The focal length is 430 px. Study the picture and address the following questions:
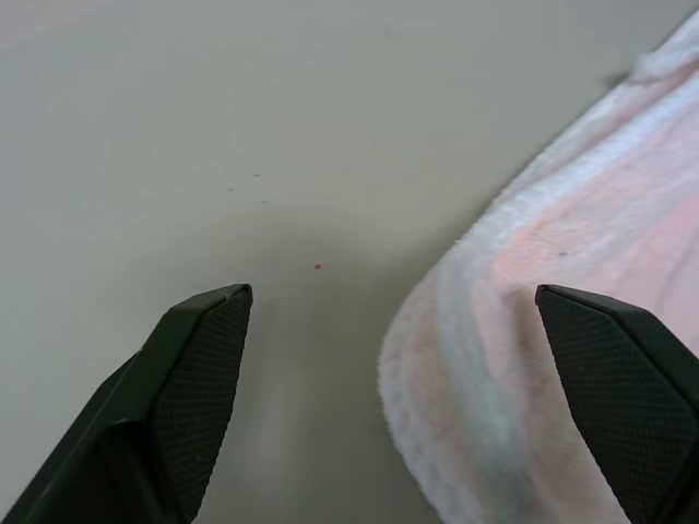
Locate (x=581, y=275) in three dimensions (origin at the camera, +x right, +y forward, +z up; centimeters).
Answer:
(7.0, 12.9, -0.3)

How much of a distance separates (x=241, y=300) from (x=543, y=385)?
7.4cm

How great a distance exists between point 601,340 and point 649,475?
22 mm

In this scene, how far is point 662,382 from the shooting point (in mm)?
62

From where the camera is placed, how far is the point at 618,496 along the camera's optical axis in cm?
7.2

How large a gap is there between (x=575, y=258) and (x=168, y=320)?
0.381 feet

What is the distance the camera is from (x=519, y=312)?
0.375ft

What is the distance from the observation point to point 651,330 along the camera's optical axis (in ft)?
0.23

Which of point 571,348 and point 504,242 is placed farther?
point 504,242

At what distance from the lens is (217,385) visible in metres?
0.08

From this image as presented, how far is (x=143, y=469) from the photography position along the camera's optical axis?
5.8 cm

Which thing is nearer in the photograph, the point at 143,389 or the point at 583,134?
the point at 143,389

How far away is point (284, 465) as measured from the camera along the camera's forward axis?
0.10 meters

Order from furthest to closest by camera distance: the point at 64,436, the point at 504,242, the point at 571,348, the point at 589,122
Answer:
1. the point at 589,122
2. the point at 504,242
3. the point at 571,348
4. the point at 64,436

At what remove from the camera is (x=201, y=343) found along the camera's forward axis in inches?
2.84

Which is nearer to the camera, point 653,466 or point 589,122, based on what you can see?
point 653,466

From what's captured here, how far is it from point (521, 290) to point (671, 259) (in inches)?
2.31

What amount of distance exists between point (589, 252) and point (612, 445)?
0.07 meters

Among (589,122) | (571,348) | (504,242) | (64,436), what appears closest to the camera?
(64,436)

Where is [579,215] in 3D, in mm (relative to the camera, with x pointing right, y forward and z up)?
(75, 139, 16)

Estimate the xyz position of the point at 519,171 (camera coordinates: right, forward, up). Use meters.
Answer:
(0.066, 0.166, 0.036)

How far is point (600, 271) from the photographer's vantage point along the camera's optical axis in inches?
5.13
